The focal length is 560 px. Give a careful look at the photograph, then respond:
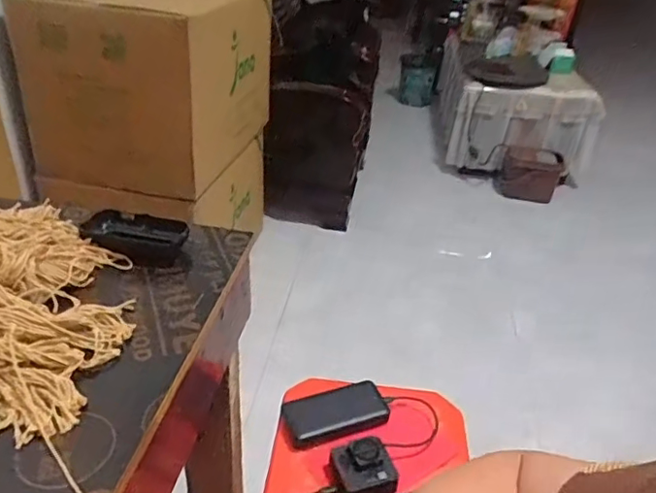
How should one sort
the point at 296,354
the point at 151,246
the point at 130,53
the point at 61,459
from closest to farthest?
the point at 61,459 → the point at 151,246 → the point at 130,53 → the point at 296,354

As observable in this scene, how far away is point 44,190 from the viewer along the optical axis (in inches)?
58.06

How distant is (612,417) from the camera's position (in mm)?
2306

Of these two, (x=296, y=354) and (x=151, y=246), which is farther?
(x=296, y=354)

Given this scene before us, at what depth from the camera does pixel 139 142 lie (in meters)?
1.418

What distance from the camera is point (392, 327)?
2136 mm

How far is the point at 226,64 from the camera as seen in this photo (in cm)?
152.2

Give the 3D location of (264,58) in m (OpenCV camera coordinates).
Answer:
(-0.185, -0.546, 1.622)

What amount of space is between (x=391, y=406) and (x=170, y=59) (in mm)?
855

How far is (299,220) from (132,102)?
3.669 ft

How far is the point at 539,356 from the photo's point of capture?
7.562 ft

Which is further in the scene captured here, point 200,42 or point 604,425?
point 604,425

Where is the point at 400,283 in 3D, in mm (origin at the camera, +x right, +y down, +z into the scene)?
(285, 147, 2197)

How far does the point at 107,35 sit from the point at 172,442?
0.857 m

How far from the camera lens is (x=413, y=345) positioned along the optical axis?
7.080 ft

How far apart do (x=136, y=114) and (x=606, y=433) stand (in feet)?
7.079

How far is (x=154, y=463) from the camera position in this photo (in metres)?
0.742

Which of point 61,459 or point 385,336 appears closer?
point 61,459

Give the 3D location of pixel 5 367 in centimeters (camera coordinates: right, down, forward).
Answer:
(-24.0, 9.0, 41.6)

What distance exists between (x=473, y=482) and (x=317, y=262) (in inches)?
81.16

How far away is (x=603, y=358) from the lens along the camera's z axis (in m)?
2.349

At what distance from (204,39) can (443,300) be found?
134.5cm

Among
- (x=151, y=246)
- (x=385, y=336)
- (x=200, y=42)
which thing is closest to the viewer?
(x=151, y=246)
